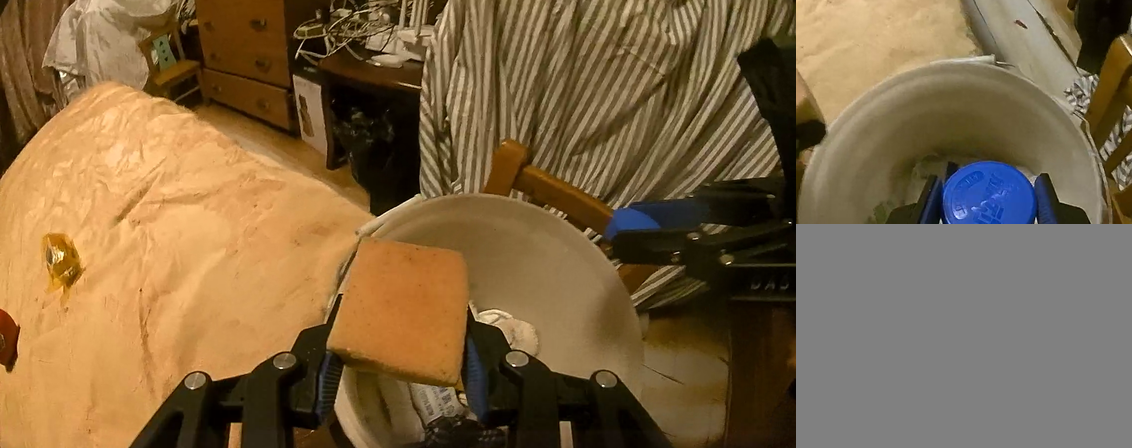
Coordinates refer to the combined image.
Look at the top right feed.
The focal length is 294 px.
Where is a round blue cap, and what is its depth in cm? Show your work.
Location: (988, 207)
Endpoints: (940, 208), (1036, 208)
Apparent size = 1036 - 940 = 96 px
Actual size: about 3.4 cm
Distance = focal length * actual size / apparent size = 294 * 3.4 / 96 = 10.4 cm
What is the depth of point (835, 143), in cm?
25.0
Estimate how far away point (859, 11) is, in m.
0.382
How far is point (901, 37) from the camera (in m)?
0.340
